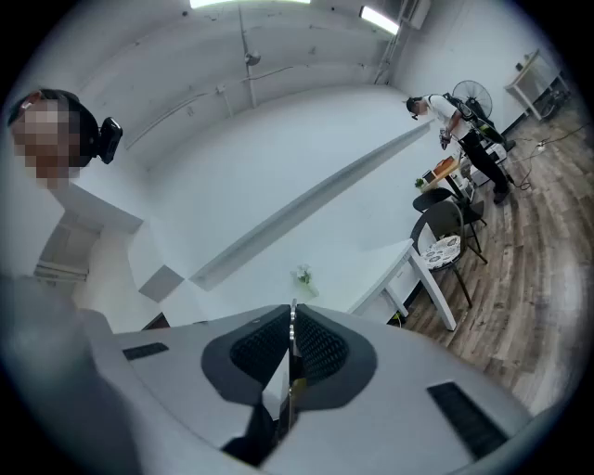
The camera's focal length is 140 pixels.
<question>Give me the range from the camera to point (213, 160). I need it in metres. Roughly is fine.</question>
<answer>1.32</answer>
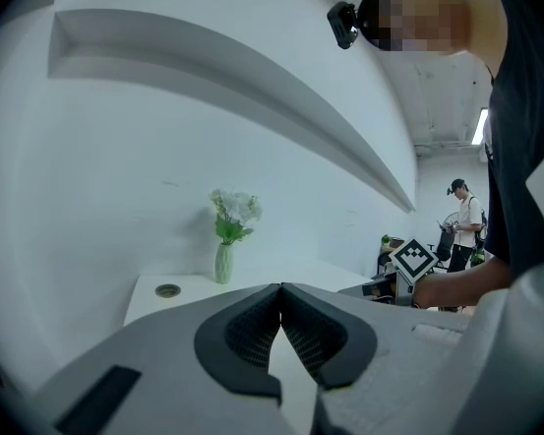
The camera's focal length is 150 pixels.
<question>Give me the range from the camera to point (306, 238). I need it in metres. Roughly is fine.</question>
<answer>0.76</answer>
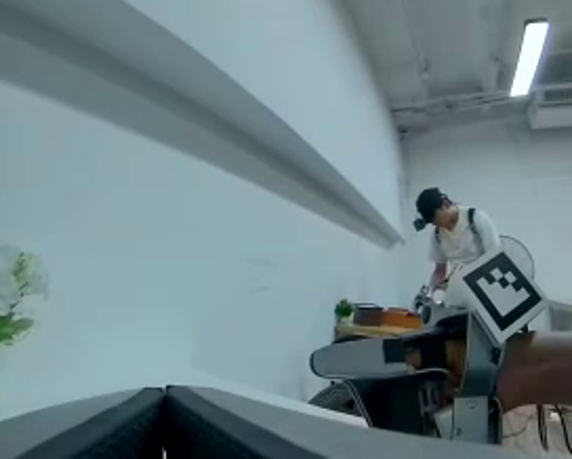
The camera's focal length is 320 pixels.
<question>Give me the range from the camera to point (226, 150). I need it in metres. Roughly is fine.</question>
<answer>1.00</answer>
